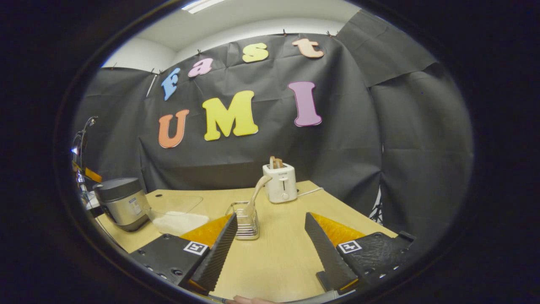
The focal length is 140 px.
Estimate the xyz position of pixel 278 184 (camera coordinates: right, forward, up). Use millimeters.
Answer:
(29, 548, -135)

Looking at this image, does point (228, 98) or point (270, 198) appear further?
point (228, 98)

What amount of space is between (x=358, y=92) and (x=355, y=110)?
0.503 feet

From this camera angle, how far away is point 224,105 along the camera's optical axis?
31.12 inches

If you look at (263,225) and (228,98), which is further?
(228,98)

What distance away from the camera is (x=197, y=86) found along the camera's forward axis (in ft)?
2.654

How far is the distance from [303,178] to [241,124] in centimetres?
53.4

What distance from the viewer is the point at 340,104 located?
0.690 meters

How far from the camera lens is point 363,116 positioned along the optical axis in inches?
25.82

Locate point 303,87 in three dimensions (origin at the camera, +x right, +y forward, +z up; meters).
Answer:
(0.193, 0.701, 0.462)

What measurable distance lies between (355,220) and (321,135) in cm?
56.2

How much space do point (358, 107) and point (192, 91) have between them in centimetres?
118.4

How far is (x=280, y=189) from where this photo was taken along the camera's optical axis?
0.550 metres

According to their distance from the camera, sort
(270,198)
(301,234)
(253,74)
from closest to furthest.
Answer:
(301,234) < (270,198) < (253,74)

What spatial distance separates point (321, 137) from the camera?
2.465 feet

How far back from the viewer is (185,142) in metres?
0.806

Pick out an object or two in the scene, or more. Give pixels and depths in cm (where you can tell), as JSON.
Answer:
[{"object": "table", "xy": [278, 253], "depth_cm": 24.5}, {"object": "rice cooker", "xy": [119, 203]}, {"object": "wooden spoon", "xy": [257, 190], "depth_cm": 38.6}]

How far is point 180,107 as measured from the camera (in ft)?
2.704
